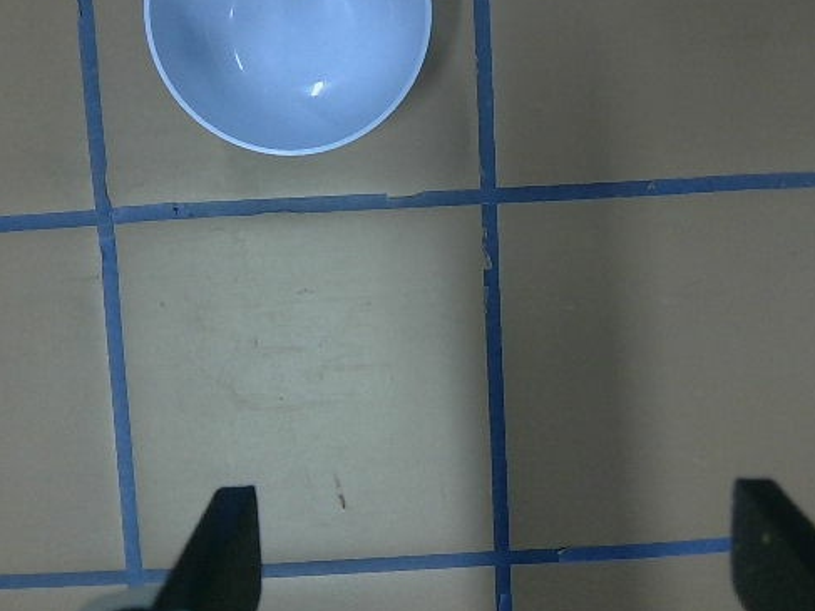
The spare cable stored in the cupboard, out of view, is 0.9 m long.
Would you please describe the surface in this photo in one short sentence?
It is a flat, dull greyish-tan surface marked with a few small scuffs and a grid of blue strips.
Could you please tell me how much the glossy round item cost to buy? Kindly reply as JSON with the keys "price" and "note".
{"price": null, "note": "The price can't be told from the photo."}
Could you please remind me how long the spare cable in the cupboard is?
The spare cable is 0.9 m long.
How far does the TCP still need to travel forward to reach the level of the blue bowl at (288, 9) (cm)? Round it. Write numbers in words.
Thirty-two centimetres.
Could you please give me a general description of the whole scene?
A shiny light blue bowl sits near the top of the view, partly cut off by the edge of the photo. Beneath it is a flat greyish-tan surface divided into a grid by blue lines. Two dark, blurry gripper fingers show at the lower left and lower right.
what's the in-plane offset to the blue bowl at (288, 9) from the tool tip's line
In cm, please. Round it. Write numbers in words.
Ten centimetres to the left, fifteen centimetres up.
